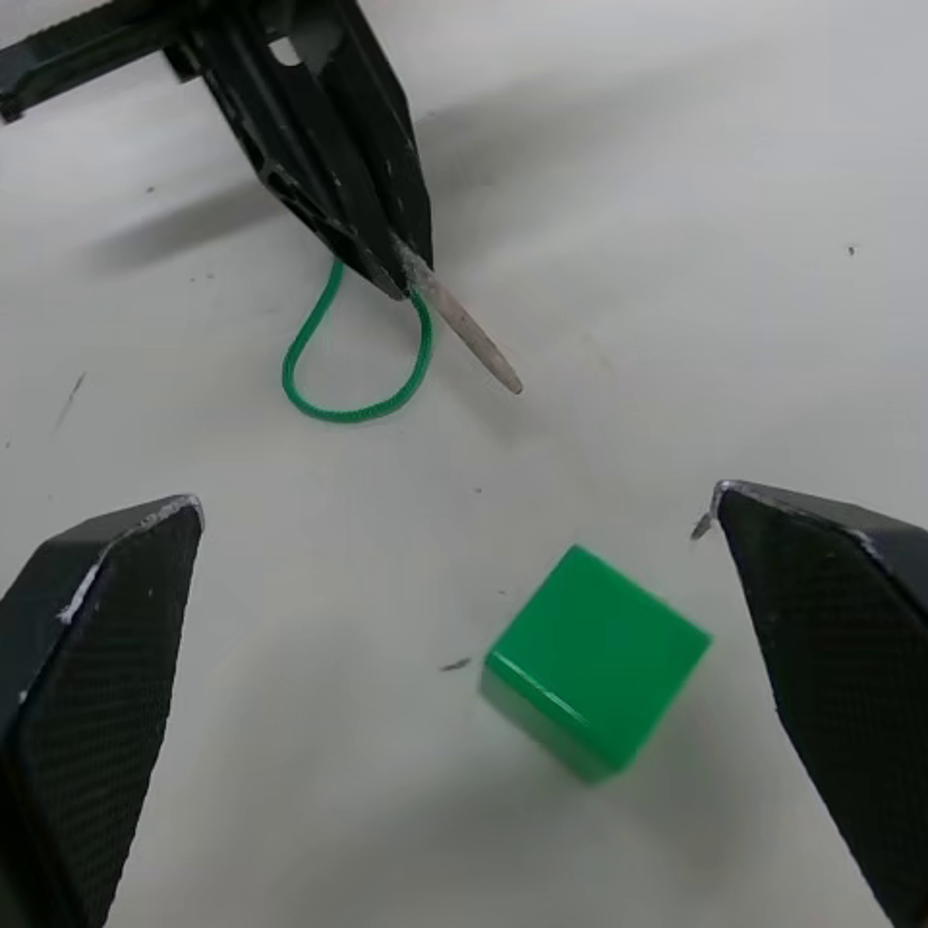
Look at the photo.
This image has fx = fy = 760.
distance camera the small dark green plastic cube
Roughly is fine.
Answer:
Close to 12 cm.
